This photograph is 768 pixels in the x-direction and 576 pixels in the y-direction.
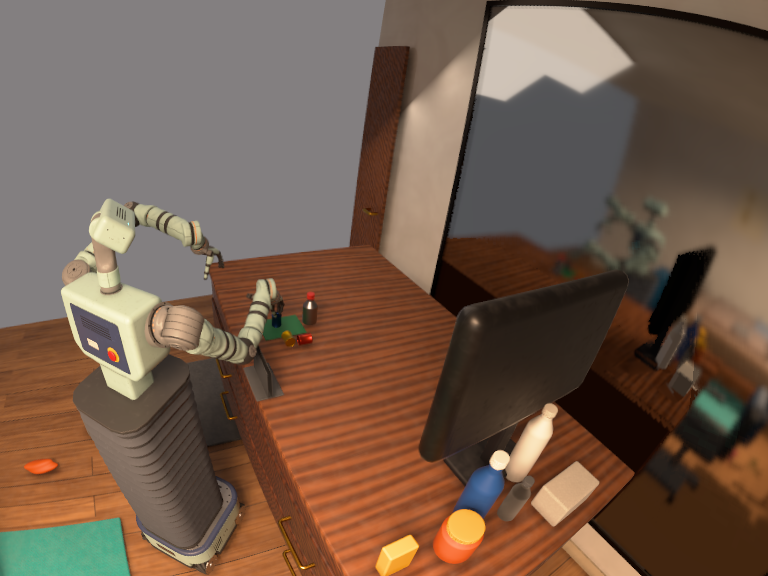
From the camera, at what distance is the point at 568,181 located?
1488mm

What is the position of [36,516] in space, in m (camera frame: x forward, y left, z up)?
(1.304, 1.864, -1.226)

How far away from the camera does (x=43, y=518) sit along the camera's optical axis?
1315 mm

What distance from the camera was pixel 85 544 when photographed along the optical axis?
50.74 inches

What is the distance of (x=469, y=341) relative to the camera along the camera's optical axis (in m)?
0.69

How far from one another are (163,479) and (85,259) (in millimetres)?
760

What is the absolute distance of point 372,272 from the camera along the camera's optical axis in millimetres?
2208

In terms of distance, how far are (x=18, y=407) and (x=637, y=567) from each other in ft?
12.35

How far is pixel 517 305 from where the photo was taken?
73.0cm

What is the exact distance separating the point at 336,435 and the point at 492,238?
122.8 cm

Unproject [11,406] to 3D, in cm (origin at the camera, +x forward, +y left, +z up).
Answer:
(182.4, 258.7, -82.3)

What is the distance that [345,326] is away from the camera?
67.63 inches

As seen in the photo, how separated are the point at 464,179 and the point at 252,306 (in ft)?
4.21

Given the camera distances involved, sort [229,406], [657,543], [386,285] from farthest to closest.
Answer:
[229,406]
[386,285]
[657,543]

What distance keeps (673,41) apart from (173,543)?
2.74 m

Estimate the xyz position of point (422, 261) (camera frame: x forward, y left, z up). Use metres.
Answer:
(2.575, -0.249, 0.172)

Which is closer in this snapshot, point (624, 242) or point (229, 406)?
point (624, 242)

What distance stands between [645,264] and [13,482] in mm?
3342

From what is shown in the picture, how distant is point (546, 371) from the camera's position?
928 mm

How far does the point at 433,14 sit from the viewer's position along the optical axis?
6.753 ft

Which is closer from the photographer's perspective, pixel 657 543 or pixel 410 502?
pixel 410 502

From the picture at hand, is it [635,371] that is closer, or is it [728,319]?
[728,319]

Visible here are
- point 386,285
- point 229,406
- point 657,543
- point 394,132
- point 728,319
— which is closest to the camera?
point 728,319
